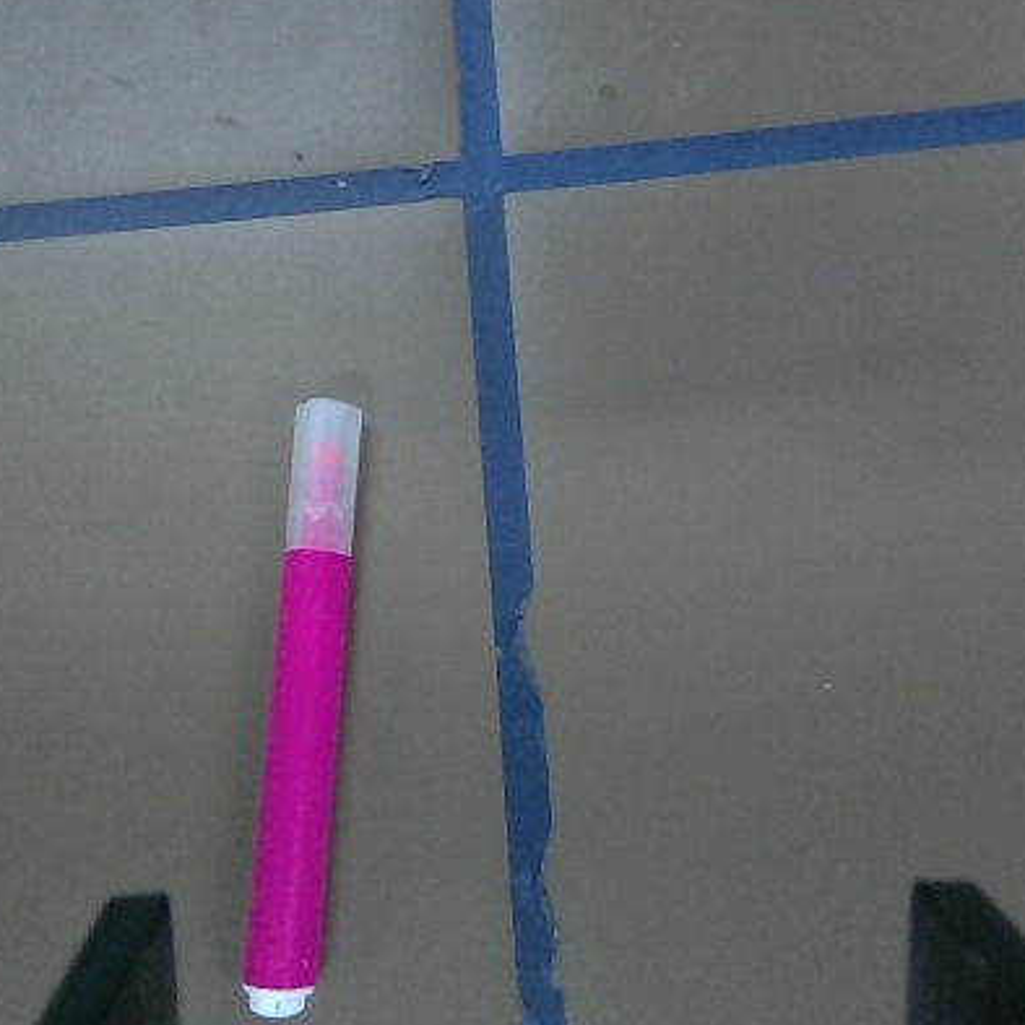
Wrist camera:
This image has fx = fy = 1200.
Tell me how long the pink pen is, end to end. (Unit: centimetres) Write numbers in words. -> Thirteen centimetres
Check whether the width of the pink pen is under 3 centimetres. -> Yep
